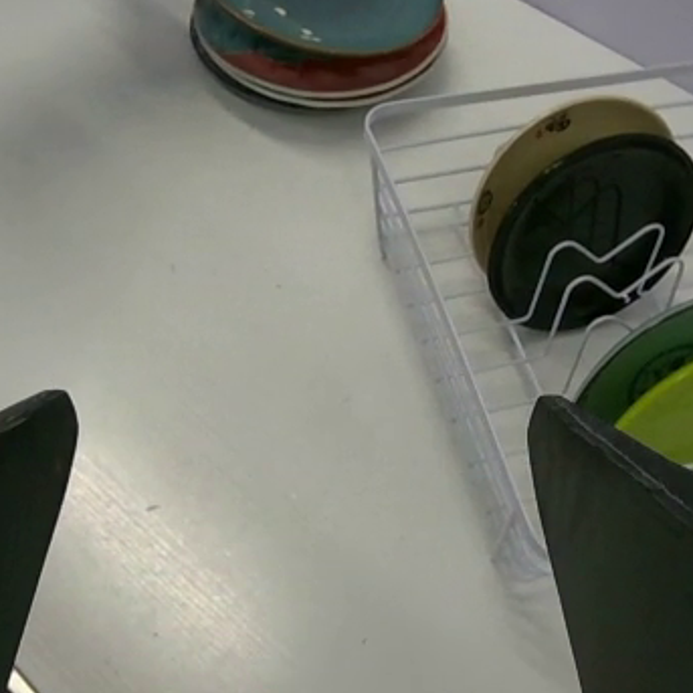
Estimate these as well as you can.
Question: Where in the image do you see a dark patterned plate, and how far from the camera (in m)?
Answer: (599, 231), 0.500 metres

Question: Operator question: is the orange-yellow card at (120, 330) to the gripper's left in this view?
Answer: not found

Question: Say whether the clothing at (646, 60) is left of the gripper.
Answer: not in the image

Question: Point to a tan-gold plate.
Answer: (548, 156)

